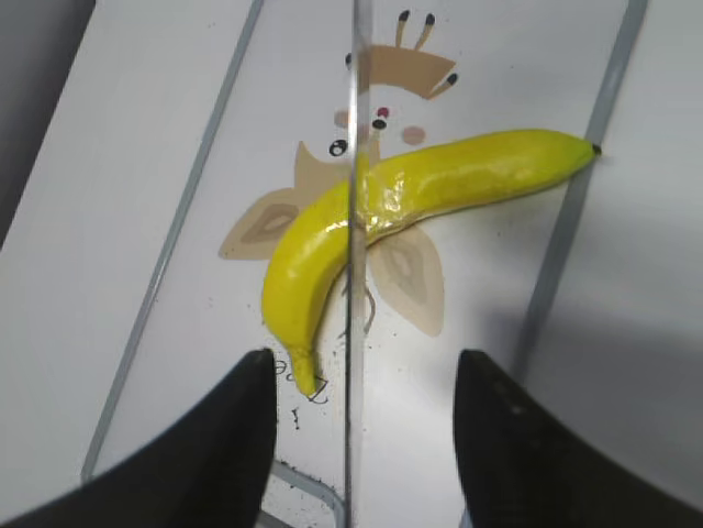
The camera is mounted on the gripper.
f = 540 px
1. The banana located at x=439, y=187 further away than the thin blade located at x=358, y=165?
nope
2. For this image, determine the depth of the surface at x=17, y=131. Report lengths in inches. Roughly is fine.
16
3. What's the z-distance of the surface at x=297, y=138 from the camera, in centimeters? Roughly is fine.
30
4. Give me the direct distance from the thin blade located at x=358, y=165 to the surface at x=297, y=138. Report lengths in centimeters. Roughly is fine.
4
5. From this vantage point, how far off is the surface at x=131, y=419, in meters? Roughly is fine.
0.32
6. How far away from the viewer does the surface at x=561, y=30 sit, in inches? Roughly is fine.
10
